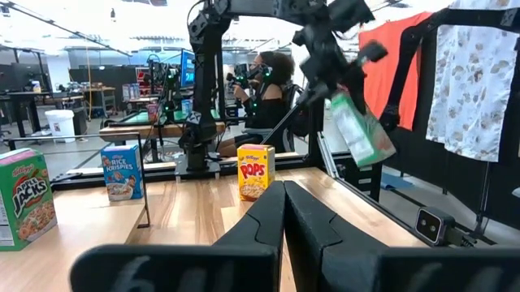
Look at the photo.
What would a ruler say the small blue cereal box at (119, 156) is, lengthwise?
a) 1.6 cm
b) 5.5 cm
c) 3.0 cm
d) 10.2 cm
d
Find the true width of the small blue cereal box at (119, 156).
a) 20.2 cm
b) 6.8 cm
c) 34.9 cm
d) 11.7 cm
b
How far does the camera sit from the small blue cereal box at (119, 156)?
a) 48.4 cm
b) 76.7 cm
a
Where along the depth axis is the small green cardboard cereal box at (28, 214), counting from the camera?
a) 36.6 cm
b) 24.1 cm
a
